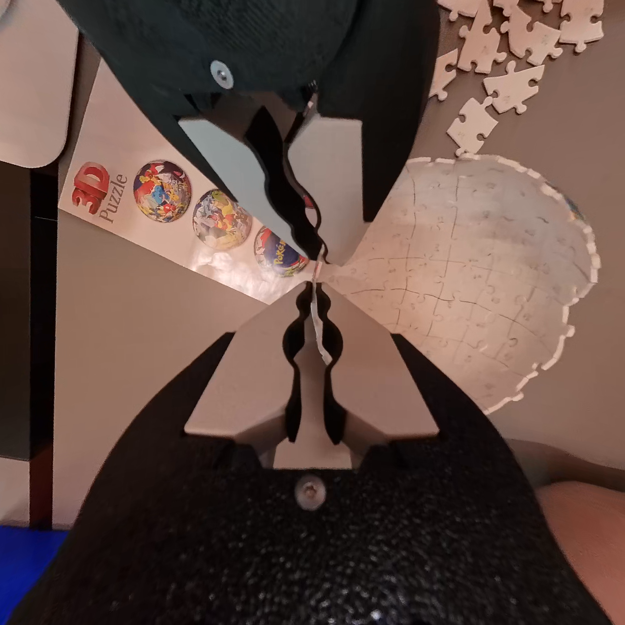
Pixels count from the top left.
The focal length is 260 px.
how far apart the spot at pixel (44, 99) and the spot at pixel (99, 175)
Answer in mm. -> Looks like 58 mm.
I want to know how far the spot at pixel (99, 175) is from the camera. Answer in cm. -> Looks like 19.9 cm.
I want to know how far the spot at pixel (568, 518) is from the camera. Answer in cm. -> 18.6 cm.
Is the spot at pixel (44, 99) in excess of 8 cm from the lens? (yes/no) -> yes
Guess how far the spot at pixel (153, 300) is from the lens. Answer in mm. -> Somewhere near 215 mm.
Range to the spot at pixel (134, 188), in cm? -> I'd estimate 20.1 cm.
